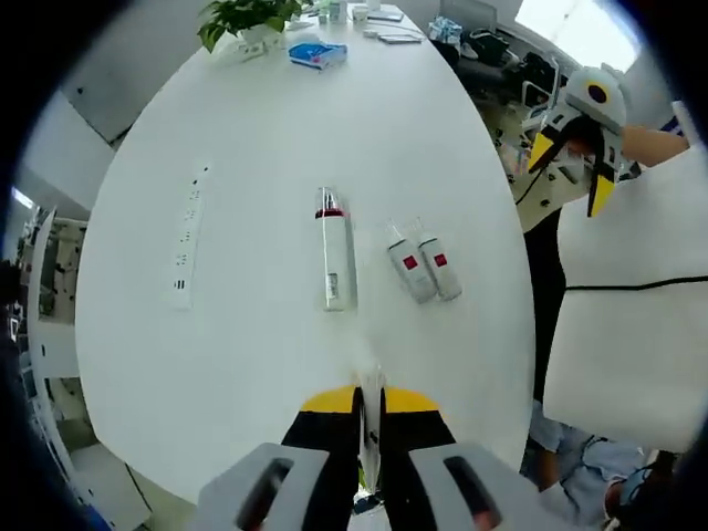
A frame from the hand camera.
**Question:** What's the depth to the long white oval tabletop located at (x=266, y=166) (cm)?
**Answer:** 33.9cm

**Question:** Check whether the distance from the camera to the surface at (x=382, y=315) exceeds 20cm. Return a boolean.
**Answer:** true

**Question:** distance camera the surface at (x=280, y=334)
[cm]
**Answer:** 29.5cm

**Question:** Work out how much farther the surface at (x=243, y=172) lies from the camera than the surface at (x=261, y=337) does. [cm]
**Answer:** 4.4cm

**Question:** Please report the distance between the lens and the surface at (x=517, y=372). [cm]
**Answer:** 29.8cm

